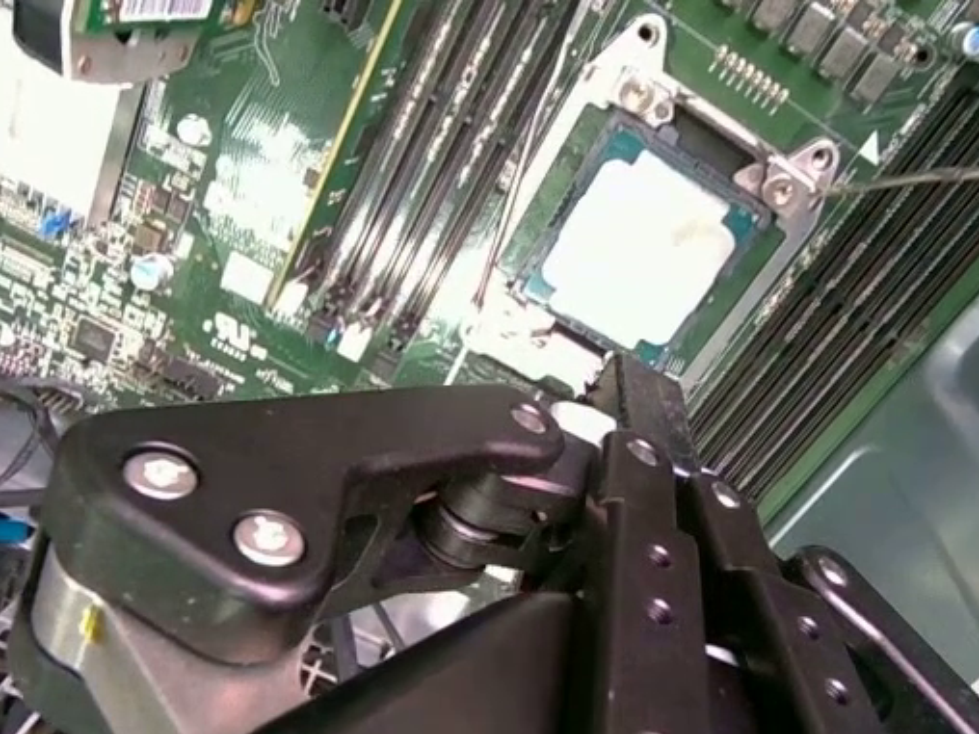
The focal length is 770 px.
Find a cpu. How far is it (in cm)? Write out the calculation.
Position in the image: (652, 249)
Edges: (590, 325), (688, 179)
Apparent size = √((688 - 590)² + (325 - 179)²) = 176 px
Actual size ≈ 4.9 cm
Depth = focal length × actual size / apparent size = 770 × 4.9 / 176 = 21.4 cm
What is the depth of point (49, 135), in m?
0.20
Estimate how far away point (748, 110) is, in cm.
20.1
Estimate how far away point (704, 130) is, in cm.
20.2
